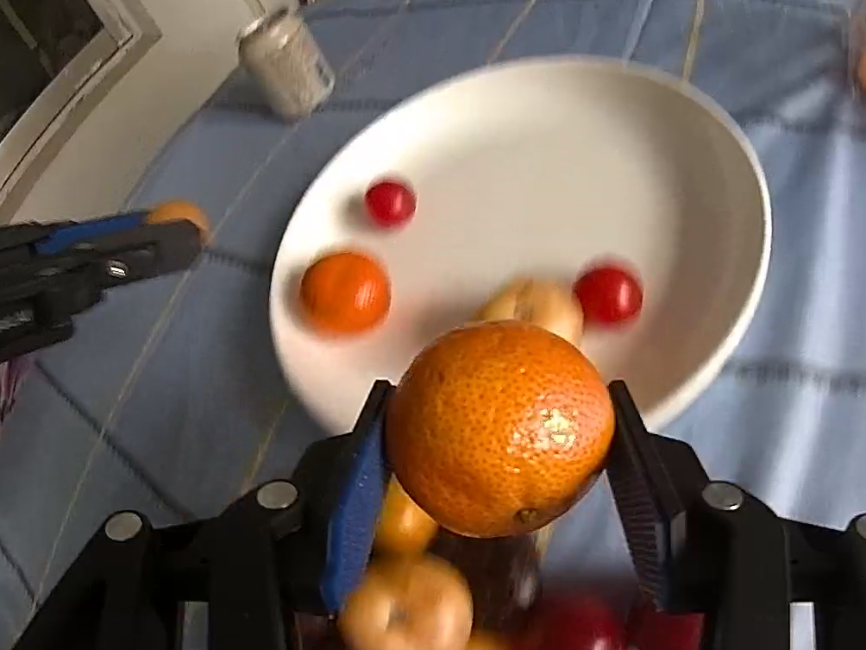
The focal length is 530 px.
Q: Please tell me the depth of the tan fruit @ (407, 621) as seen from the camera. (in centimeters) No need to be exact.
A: 14 cm
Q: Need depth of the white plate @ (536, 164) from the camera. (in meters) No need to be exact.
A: 0.31 m
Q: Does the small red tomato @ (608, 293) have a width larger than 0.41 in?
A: yes
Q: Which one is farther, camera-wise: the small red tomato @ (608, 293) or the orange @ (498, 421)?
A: the small red tomato
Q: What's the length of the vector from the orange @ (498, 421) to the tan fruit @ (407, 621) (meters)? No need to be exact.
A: 0.10 m
